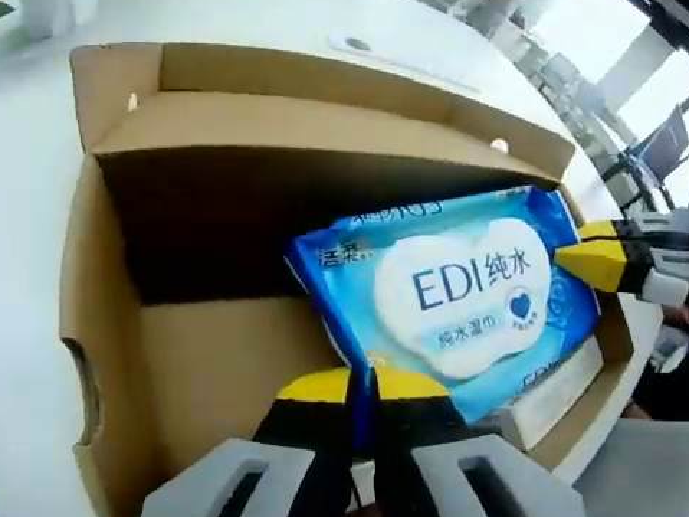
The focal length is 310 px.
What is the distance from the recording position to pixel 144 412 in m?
0.103

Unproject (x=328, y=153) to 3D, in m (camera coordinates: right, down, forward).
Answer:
(-0.006, -0.040, 0.113)

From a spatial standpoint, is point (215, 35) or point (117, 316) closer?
point (117, 316)

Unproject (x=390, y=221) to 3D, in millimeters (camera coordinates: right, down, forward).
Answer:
(21, -17, 137)

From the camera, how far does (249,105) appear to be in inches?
6.38

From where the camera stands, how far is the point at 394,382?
0.316 ft

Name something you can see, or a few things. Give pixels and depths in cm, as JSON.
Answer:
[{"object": "wipes pack", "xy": [453, 300], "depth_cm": 13.5}, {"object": "shoe box", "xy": [166, 321], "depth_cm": 13.8}]

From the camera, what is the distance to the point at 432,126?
0.256 metres

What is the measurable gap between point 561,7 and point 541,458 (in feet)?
19.764

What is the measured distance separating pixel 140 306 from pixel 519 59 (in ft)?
17.353

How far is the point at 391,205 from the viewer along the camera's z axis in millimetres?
154

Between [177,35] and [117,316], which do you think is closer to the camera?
[117,316]

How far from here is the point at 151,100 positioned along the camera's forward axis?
14.5cm

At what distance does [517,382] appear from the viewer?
0.429 ft

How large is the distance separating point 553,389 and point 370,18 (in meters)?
0.629

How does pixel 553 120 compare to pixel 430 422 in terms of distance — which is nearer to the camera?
pixel 430 422

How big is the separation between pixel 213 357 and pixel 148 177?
9.3 centimetres

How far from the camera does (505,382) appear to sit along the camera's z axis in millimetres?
130
